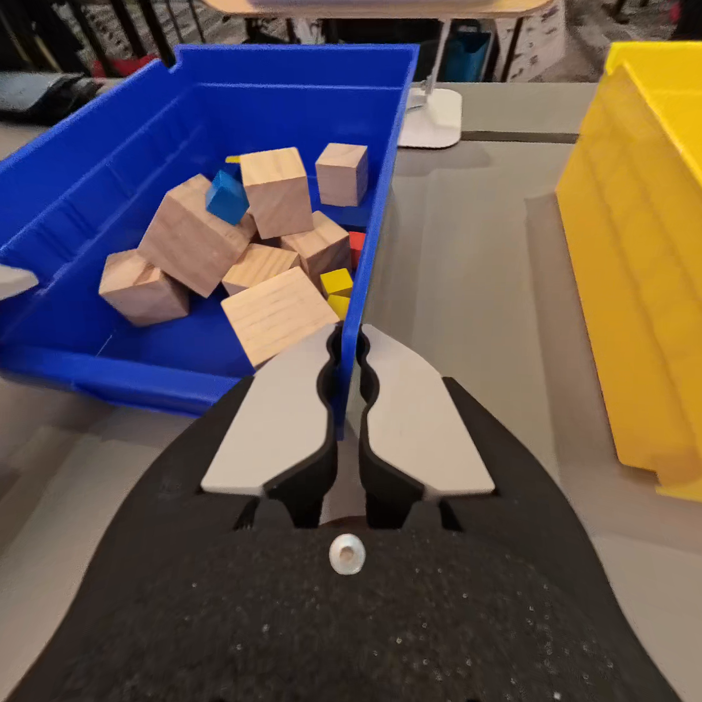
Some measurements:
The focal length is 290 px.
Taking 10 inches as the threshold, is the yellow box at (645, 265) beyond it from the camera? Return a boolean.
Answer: false
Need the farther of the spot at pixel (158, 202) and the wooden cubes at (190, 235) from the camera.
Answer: the spot at pixel (158, 202)
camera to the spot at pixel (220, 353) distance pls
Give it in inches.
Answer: 8.2 inches
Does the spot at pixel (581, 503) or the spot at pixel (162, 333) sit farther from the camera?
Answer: the spot at pixel (162, 333)
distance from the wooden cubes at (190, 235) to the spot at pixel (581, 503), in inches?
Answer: 10.7 inches
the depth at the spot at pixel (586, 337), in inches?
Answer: 8.1 inches
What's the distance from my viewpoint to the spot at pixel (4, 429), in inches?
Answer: 7.5 inches
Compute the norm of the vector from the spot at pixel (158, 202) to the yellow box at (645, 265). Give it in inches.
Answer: 13.3 inches
